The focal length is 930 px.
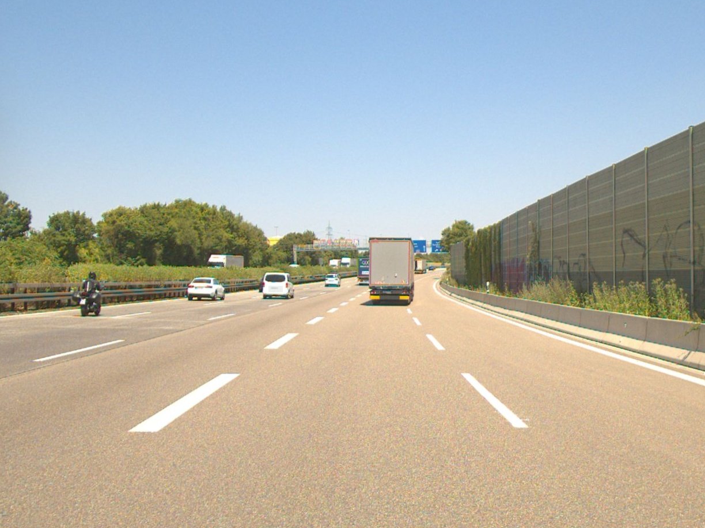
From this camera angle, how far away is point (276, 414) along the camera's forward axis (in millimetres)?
10925

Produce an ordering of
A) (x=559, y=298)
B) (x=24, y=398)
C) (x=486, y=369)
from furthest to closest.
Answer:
(x=559, y=298) → (x=486, y=369) → (x=24, y=398)

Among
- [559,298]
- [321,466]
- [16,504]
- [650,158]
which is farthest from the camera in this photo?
[559,298]

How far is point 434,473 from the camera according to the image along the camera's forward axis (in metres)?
7.50

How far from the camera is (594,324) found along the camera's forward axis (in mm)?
26827

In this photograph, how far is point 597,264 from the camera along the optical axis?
34302 millimetres

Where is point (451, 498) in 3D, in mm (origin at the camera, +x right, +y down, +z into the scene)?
(703, 1600, 6570)

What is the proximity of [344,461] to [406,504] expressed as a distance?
1701 mm

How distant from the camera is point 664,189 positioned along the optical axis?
26.1m

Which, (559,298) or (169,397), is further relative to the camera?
(559,298)

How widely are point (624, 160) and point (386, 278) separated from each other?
26581 mm

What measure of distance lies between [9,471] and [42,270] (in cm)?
3621

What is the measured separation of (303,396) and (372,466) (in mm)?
4998

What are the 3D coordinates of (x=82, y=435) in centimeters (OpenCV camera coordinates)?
(-265, 162, 941)

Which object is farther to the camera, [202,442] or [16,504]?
[202,442]

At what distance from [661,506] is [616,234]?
86.0 ft

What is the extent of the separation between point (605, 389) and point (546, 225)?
32.2 metres

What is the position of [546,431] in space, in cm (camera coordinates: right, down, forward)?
(205, 169, 967)

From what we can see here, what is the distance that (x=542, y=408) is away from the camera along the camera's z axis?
11.4m

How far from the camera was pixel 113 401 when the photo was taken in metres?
12.0

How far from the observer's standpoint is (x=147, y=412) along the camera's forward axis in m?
11.0

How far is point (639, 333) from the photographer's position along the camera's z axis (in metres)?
22.2
